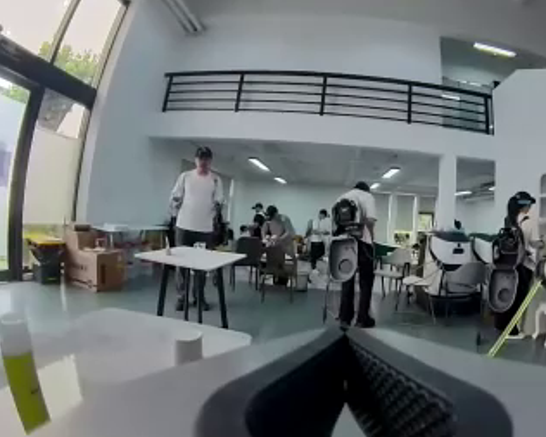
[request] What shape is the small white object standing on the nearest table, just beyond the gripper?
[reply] It is roughly a cylinder.
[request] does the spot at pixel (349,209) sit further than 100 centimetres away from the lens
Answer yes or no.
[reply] Yes
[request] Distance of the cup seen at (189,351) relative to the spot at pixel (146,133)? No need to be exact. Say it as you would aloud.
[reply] Four hundred sixty-nine centimetres
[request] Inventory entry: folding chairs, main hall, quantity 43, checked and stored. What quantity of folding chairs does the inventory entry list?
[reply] The entry lists 43 folding chairs.
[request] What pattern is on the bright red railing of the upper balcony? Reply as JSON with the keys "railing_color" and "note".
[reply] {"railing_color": "black", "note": "The balcony railing is not red; it is black with plain horizontal bars."}
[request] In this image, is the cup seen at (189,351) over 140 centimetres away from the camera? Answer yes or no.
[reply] No
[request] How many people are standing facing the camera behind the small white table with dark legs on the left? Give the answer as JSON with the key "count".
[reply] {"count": 1}
